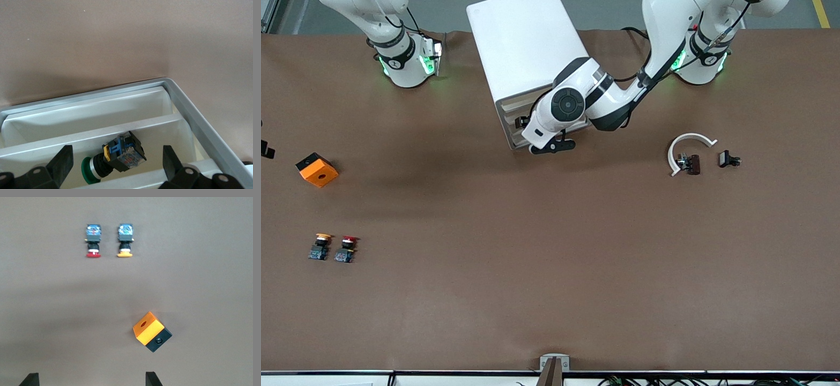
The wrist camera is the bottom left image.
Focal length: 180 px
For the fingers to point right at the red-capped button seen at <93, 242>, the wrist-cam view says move up.
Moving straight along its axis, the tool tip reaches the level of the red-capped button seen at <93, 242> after 0.318 m.
